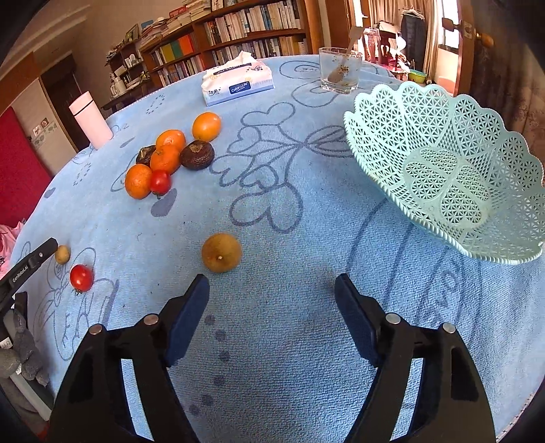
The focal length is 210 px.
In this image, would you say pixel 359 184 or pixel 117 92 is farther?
pixel 117 92

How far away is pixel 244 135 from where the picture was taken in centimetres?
23.8

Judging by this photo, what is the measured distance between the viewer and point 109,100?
1757mm

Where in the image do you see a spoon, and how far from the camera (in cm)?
(340, 69), 24.9 cm

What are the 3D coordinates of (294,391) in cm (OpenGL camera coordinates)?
(1.3, -9.2, -8.7)

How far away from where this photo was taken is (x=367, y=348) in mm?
64

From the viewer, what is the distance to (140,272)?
0.153 metres

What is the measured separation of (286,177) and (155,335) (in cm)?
15.6

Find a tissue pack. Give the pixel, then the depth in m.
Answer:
(237,85), 0.302 m

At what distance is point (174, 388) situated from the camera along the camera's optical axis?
9.2cm

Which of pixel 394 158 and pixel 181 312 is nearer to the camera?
pixel 181 312

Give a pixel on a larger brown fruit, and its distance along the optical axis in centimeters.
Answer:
(221, 253), 12.8 centimeters

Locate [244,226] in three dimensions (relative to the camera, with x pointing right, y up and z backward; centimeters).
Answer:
(-2.0, -0.2, -16.1)

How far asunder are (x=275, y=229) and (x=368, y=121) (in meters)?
0.133

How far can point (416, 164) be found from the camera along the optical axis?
6.38 inches

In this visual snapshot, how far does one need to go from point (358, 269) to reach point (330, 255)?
21 millimetres

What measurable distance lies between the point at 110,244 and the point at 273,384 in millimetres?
209

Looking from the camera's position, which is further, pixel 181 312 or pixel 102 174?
pixel 102 174

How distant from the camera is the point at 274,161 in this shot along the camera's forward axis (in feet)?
0.652

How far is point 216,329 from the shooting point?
0.385ft

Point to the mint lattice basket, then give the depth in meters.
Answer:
[374,150], 0.161 meters

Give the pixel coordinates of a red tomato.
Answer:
[81, 278]
